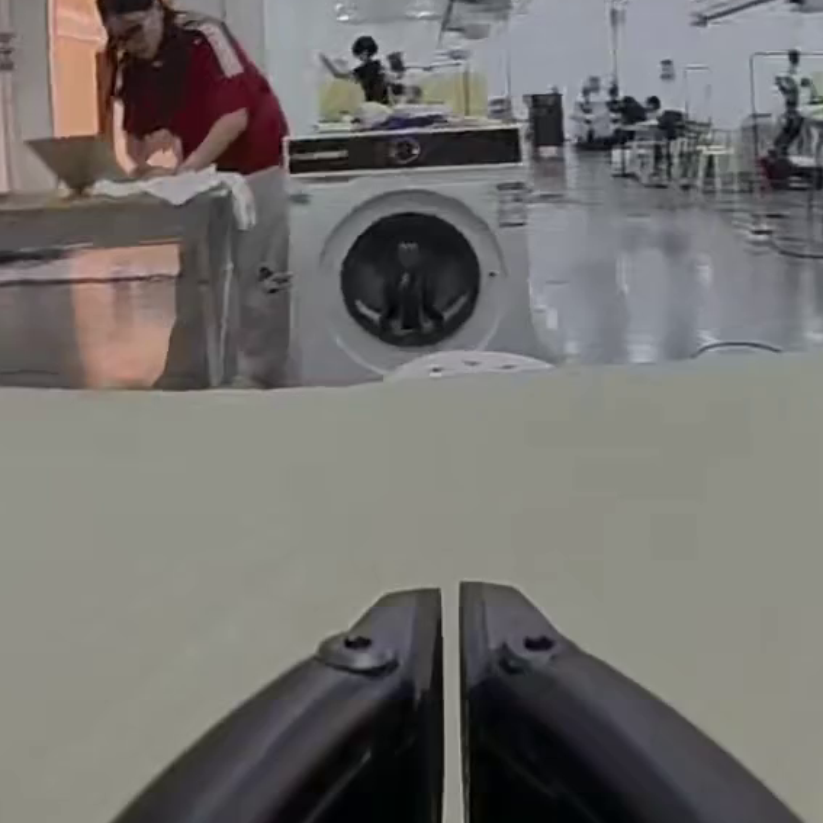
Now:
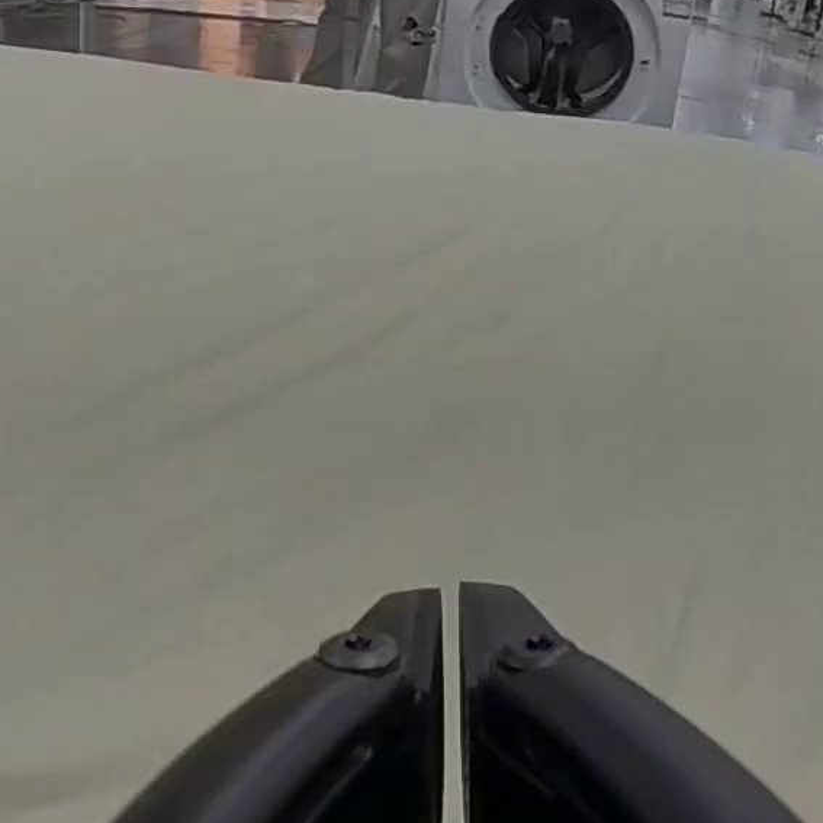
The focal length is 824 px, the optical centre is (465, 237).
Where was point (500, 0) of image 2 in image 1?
[342, 243]
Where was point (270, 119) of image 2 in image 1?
[118, 446]
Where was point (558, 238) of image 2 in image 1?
[383, 540]
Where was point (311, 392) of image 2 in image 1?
[163, 750]
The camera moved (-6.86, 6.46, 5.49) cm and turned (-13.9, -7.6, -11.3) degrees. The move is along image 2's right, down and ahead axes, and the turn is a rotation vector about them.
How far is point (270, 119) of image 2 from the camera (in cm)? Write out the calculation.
Match in image 1: (118, 446)
Lens distortion: too large to triangulate
Depth by eye: about 73.1 cm
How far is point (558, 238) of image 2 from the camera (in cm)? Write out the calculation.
Match in image 1: (383, 540)
Lens distortion: too large to triangulate
Depth by eye: about 53.0 cm
